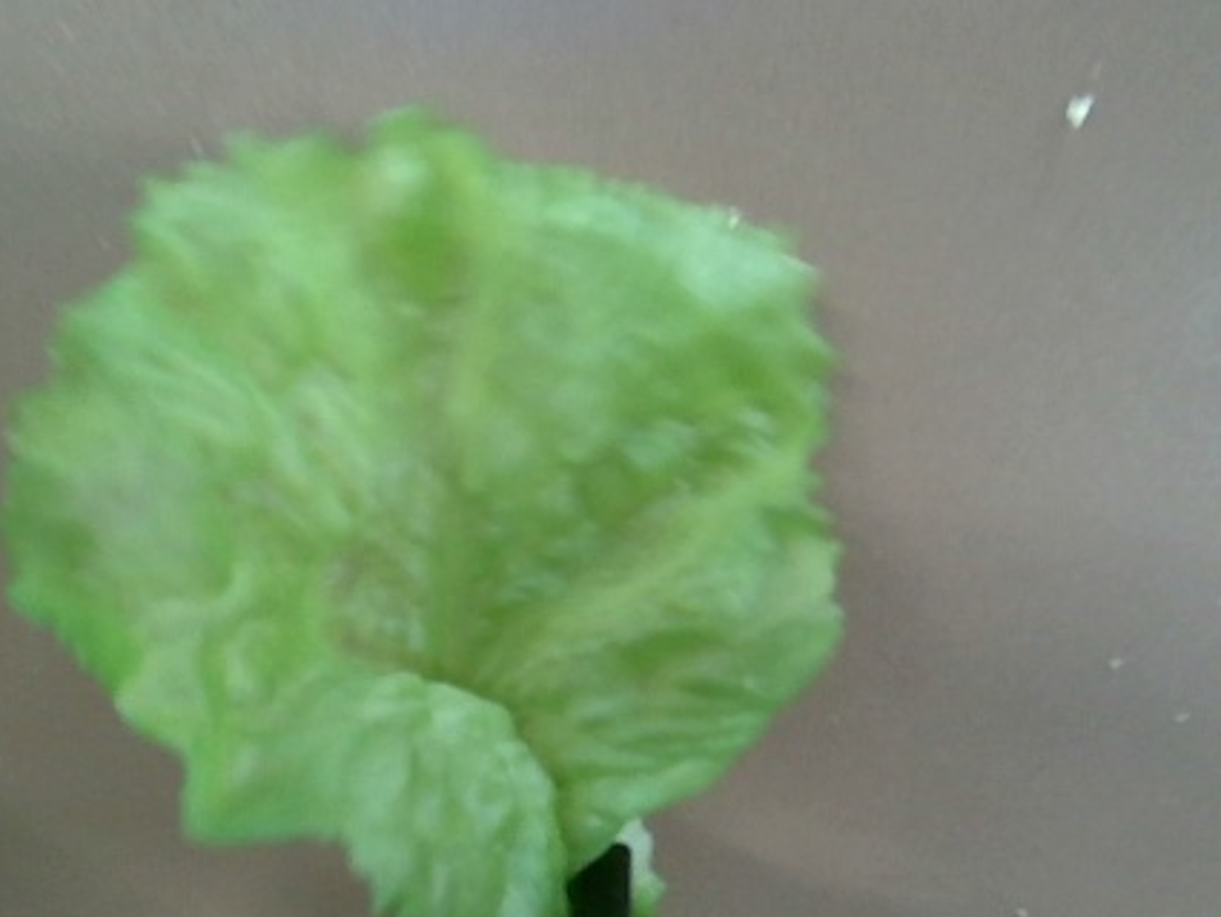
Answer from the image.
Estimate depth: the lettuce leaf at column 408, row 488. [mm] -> 142 mm
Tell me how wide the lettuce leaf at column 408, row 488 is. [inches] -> 4.1 in
